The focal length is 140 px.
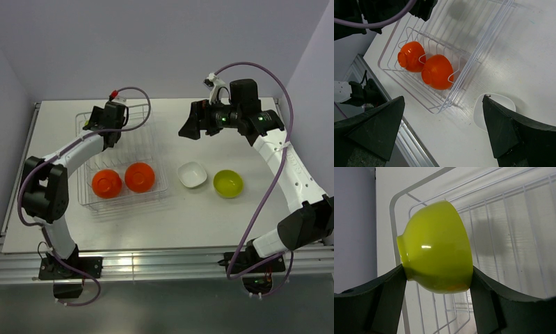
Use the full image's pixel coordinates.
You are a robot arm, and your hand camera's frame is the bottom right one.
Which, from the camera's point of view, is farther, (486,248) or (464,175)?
(464,175)

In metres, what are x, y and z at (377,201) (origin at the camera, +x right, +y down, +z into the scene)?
(-0.211, -0.155, 0.422)

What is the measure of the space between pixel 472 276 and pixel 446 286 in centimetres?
2.5

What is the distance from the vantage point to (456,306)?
282mm

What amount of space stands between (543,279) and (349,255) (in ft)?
1.566

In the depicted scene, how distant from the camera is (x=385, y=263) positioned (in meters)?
0.405

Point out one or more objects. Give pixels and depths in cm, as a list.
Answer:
- lime-green glossy plastic bowl (436, 247): 11.0 cm

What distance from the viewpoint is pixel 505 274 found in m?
0.234

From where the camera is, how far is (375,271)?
465mm

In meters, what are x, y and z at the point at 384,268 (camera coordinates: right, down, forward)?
(-0.181, 0.052, 0.409)

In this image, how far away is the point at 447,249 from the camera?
110 mm

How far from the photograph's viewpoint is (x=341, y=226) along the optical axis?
0.383m

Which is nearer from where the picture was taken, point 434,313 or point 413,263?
point 413,263

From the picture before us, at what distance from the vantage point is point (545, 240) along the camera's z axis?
0.205m

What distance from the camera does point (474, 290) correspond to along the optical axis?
0.117m

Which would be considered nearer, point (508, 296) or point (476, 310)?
point (508, 296)

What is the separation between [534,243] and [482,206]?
0.356 ft
